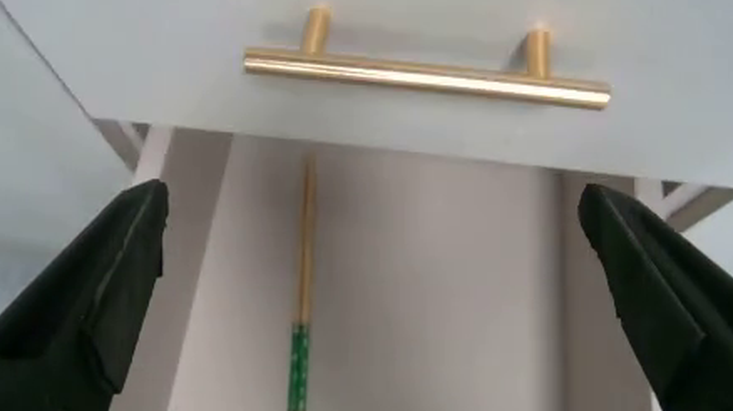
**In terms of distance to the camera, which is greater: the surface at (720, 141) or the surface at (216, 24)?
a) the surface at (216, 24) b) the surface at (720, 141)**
b)

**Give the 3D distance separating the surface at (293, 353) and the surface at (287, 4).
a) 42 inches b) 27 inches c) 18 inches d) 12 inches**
d)

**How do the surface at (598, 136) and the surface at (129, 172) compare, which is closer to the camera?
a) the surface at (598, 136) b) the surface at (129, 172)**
a)

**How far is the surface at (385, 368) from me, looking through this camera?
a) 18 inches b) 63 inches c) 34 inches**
a)

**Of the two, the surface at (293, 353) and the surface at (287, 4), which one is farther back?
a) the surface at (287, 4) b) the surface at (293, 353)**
b)

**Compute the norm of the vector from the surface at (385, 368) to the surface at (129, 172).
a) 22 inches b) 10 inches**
b)

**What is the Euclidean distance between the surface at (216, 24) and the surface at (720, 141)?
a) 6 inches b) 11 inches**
b)

